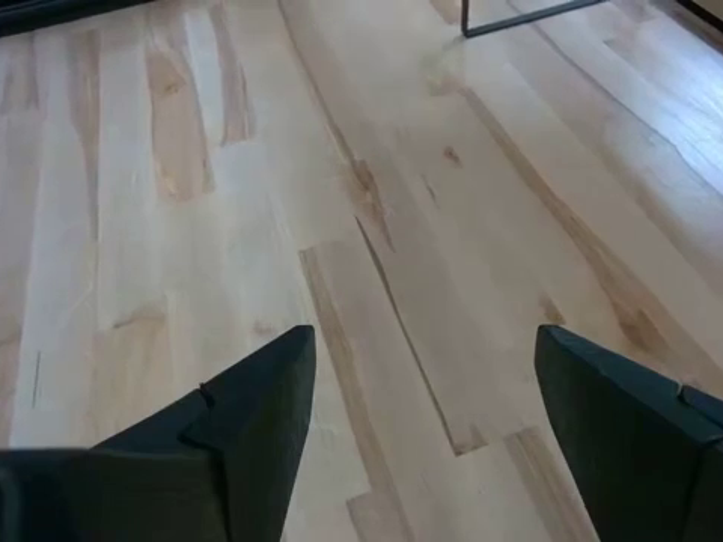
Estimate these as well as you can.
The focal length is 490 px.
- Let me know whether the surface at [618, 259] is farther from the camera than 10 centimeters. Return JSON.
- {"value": true}
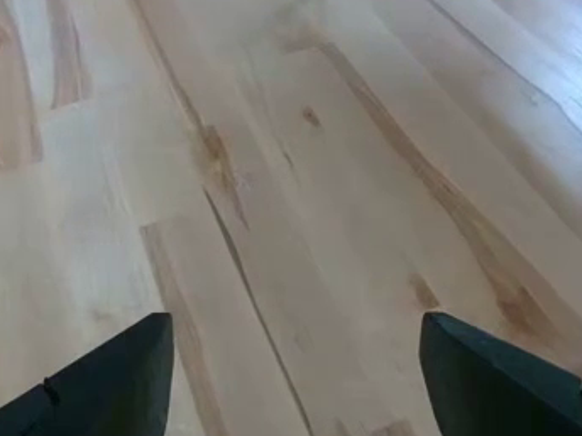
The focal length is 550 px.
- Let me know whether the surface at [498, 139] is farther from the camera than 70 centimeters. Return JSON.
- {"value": false}
